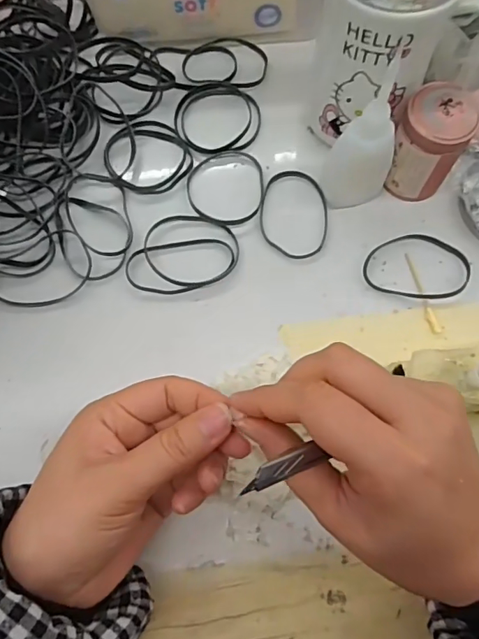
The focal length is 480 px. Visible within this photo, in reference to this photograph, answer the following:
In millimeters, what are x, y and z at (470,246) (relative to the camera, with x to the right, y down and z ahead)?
(158, -50, 334)

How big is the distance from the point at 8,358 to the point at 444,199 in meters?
0.317

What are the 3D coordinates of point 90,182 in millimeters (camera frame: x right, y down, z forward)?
(-108, -99, 349)

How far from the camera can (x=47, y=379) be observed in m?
0.308

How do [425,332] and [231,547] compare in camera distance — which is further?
[425,332]

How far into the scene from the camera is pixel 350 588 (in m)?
0.270

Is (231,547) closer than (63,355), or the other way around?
(231,547)

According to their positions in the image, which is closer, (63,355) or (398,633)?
(398,633)

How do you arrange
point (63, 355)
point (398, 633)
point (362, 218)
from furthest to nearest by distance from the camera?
point (362, 218)
point (63, 355)
point (398, 633)

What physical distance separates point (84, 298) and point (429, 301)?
23.0 centimetres

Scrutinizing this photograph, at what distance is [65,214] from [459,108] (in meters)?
0.267

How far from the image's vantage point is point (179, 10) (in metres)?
0.364

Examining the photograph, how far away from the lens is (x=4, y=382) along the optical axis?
1.012 feet

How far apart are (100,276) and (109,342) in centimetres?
4.6

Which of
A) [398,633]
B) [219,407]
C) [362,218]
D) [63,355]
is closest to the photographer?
[219,407]

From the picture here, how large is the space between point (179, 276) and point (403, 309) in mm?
151

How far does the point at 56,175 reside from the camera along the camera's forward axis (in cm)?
34.4

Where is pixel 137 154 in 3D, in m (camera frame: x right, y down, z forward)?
(-0.075, -0.121, 0.355)

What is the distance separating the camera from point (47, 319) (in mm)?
317

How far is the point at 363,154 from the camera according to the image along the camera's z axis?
12.18 inches

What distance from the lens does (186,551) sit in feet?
0.902

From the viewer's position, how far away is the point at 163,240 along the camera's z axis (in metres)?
0.333

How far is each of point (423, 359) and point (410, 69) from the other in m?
0.174
